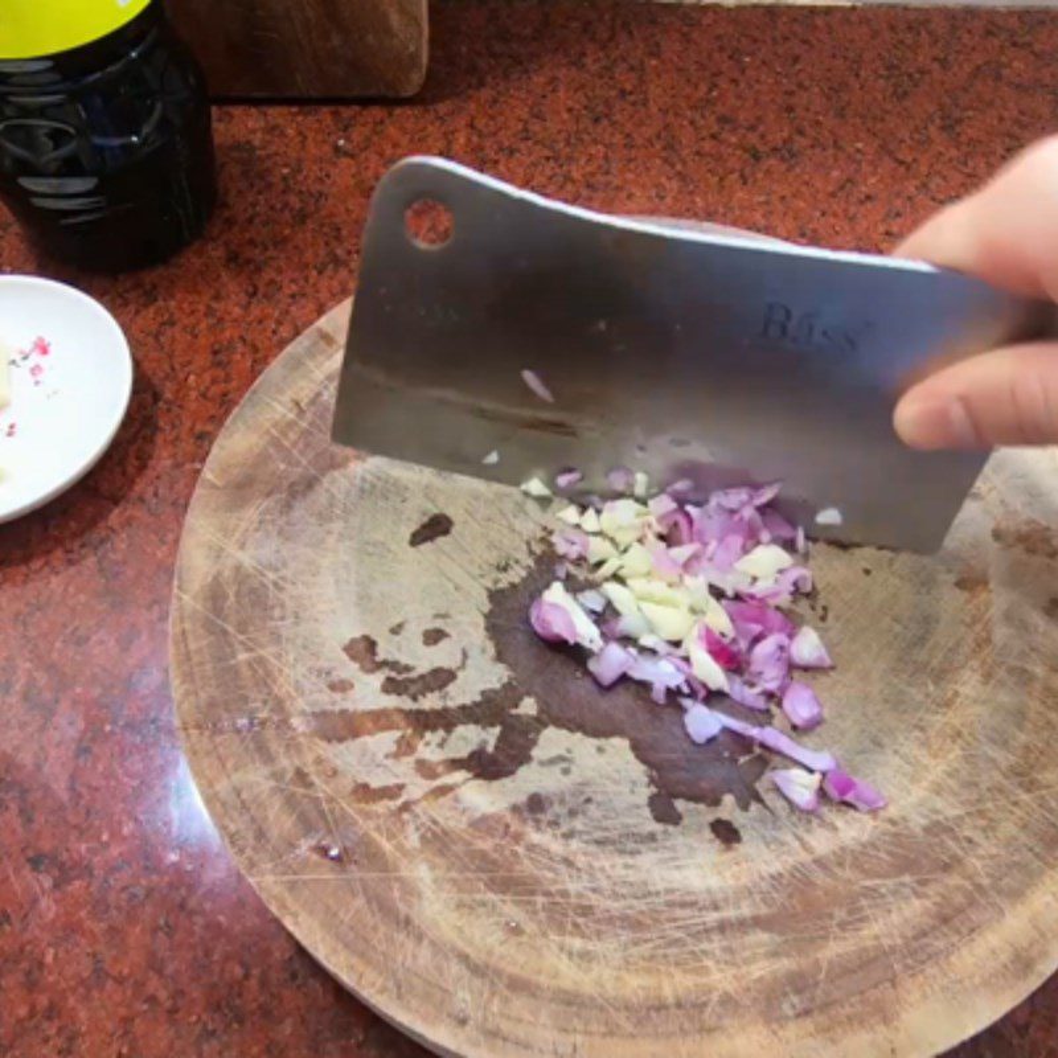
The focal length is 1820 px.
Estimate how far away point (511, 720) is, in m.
0.498
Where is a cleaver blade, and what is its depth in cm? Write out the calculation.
Pixel: (655, 353)
Edges: (353, 306), (1041, 332)
Apparent size = √((1041 - 353)² + (332 - 306)²) = 688 px
True size ≈ 19.0 cm
Depth = focal length · true size / apparent size = 1820 · 19.0 / 688 = 50.3 cm
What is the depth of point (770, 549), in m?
0.534
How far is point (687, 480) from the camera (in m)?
0.540
